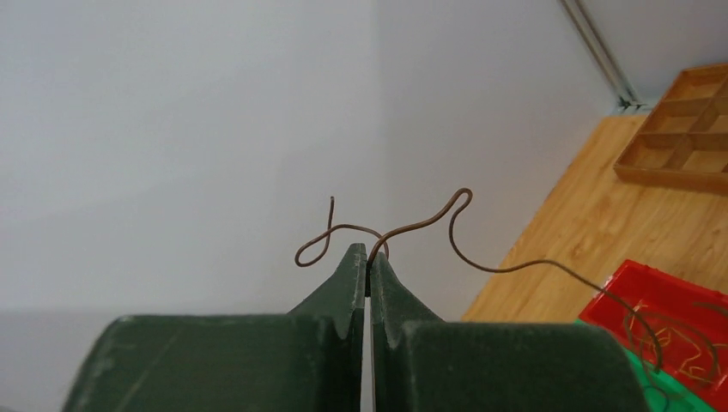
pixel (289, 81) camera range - 61.9 cm
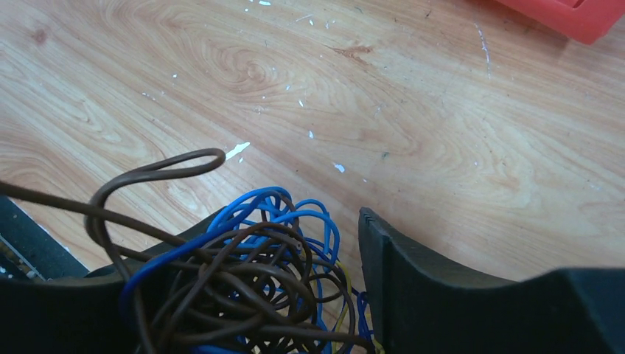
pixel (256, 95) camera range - 20.0 cm
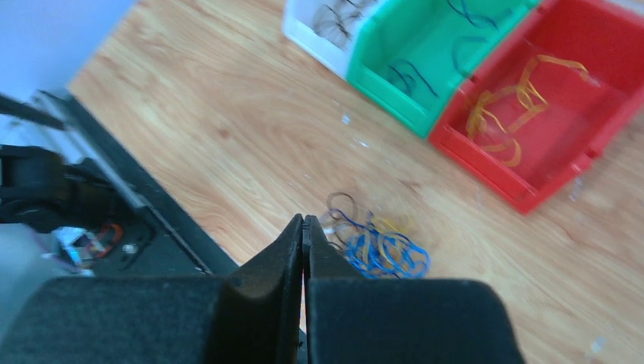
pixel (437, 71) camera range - 39.0 cm
